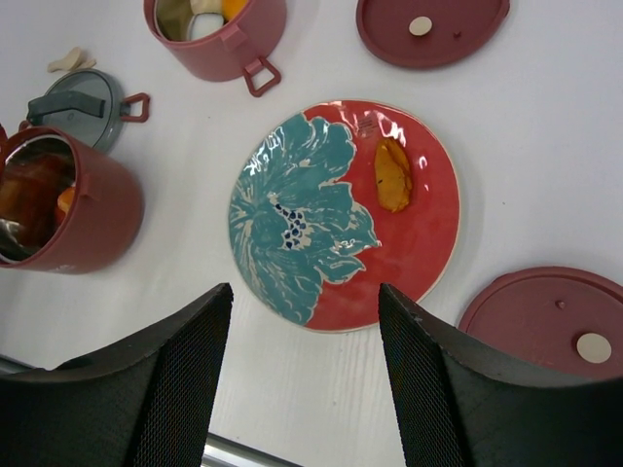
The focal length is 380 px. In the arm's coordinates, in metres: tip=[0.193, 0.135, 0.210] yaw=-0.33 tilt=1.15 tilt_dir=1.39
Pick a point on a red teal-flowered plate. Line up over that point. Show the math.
Red teal-flowered plate: pixel (428, 233)
Where the gripper would land: (371, 314)
Error right in the image ≈ 0.050 m
Error up in the image ≈ 0.065 m
Image right, in the arm's axes = (cos(yaw), sin(yaw)) = (cos(-0.33), sin(-0.33)) = (0.946, -0.324)
Image up, in the arm's axes = (-sin(yaw), cos(yaw)) = (0.324, 0.946)
Move = error right · image right + error up · image up = 0.050 · (0.946, -0.324) + 0.065 · (0.324, 0.946) = (0.068, 0.045) m
Goal = tip + move = (0.193, 0.135) + (0.068, 0.045) = (0.261, 0.180) m
Distance to move = √(0.068² + 0.045²) = 0.082 m
Lined up before moving (within 0.02 m)? 0.082 ≥ 0.02, so no
